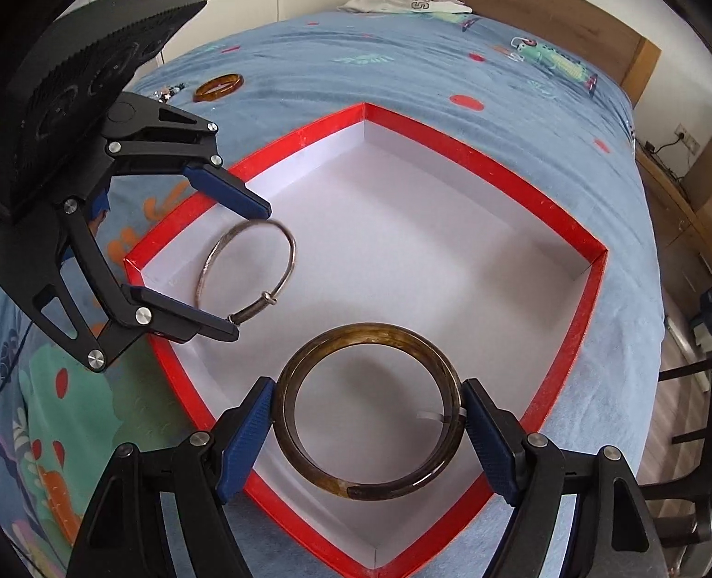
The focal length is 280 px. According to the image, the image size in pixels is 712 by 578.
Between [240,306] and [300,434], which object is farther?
[240,306]

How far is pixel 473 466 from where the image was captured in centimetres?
9.4

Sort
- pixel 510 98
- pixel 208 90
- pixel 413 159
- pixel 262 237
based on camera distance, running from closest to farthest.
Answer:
1. pixel 262 237
2. pixel 413 159
3. pixel 208 90
4. pixel 510 98

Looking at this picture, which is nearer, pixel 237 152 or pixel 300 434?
pixel 300 434

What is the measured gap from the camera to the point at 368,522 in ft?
0.285

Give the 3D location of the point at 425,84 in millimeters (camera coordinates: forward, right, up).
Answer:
(304, 90, 278)

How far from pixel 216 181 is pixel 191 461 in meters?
0.135

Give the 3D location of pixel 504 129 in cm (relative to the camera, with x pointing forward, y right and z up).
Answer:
(24.8, 16.1, 17.9)

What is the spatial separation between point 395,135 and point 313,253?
0.380 ft

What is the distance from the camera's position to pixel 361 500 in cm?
8.3

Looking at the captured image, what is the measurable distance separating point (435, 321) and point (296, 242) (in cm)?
8.8

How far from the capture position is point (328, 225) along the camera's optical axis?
6.62 inches

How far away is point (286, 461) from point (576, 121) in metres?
0.661

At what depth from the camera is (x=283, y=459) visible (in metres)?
0.103

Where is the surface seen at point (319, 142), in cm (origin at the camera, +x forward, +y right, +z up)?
(18.7, -2.7, 10.7)

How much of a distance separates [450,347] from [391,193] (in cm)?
10.8

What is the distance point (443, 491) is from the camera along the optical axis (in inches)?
3.53

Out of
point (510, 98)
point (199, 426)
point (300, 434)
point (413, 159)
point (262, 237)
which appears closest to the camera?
point (199, 426)

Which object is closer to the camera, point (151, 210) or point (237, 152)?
point (151, 210)

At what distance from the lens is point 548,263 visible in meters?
0.151

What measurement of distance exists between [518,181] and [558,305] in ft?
0.260

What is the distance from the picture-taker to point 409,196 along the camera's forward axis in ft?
0.595

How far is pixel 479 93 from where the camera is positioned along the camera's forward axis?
1.040 feet
